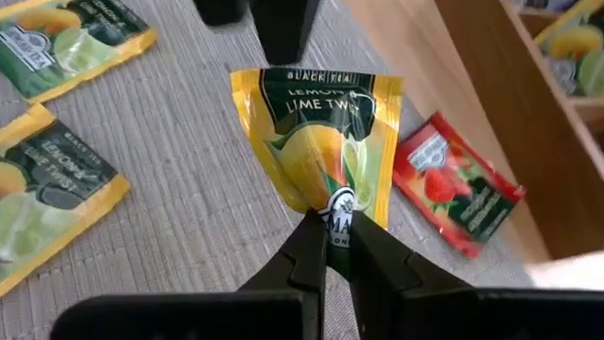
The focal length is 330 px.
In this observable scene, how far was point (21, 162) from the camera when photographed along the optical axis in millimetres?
145

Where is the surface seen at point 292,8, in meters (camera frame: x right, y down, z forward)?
(-0.003, -0.053, 0.106)

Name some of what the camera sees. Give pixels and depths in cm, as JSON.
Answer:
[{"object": "yellow-green tea sachet", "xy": [317, 137], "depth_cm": 9.9}, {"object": "small printed label", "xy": [334, 203], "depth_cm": 9.5}]

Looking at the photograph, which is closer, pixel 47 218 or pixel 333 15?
pixel 47 218

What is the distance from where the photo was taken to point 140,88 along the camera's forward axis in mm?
179

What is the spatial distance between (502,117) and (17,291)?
0.278 metres

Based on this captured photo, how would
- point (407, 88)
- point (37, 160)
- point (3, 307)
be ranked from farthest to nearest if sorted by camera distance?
point (407, 88), point (37, 160), point (3, 307)

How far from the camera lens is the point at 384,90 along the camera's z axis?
11.3 centimetres

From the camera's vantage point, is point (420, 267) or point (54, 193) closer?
point (420, 267)

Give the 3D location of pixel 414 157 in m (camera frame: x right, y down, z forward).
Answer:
(0.068, -0.008, 0.196)

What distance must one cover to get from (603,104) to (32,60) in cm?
32.5

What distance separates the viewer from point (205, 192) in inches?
6.34

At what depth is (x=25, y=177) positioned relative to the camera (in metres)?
0.143

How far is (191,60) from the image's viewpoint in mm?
195

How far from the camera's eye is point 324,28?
0.773 feet

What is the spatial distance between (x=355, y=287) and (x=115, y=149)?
0.448 feet

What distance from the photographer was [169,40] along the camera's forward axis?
19.8 centimetres

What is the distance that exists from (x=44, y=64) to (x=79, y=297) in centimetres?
12.1
